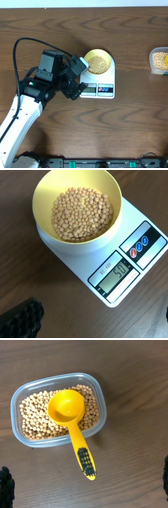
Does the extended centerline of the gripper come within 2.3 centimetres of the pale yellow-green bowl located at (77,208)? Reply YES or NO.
NO
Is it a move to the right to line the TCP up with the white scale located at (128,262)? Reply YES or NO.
YES
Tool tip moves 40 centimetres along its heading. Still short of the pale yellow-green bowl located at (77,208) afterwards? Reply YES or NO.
NO
